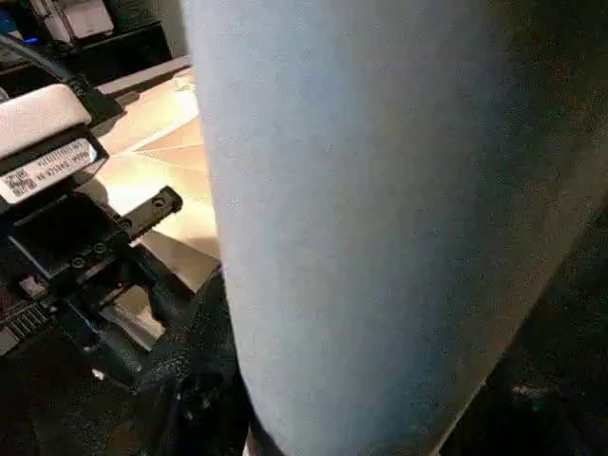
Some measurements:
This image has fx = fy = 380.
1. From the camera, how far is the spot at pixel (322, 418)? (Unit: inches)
Looks like 2.6 inches.
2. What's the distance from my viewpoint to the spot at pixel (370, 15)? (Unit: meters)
Looks like 0.034 meters.
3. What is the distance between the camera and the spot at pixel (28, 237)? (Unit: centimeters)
It's 19.4 centimeters away.
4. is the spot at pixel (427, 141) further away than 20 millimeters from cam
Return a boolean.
True
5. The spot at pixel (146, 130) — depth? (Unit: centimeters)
I'd estimate 45.7 centimeters.
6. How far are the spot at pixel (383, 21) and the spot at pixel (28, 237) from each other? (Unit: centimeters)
22.0 centimeters or so.
